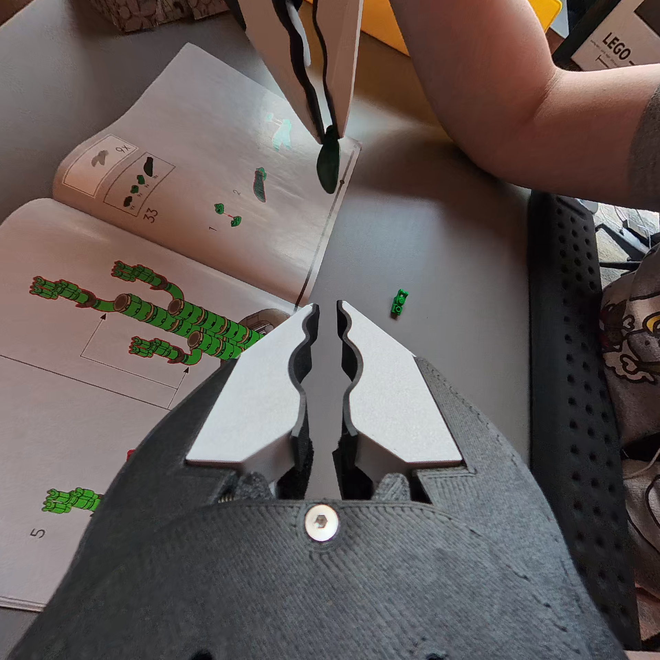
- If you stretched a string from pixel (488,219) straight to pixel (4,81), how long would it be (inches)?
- 16.8 in
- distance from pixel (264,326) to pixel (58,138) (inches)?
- 7.4 in
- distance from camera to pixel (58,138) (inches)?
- 7.4 in
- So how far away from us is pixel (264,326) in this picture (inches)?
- 7.7 in
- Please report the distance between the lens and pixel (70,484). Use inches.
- 5.7 in
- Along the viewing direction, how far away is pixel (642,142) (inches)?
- 9.3 in
